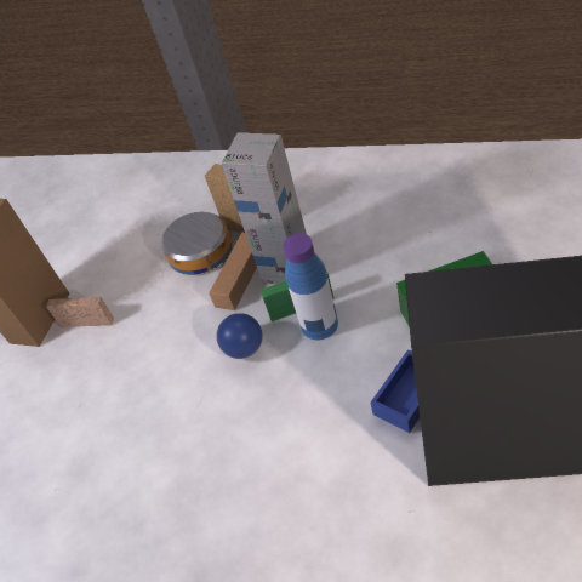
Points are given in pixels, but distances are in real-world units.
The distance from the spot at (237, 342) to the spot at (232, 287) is 3.6 in.
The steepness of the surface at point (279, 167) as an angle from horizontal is 90 degrees.
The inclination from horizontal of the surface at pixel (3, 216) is 89 degrees.
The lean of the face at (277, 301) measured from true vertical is 0 degrees.
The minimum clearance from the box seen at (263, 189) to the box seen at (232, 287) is 0.5 in.
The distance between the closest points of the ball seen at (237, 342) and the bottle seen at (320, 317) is 1.7 in.
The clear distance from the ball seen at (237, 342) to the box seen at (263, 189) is 2.9 in.
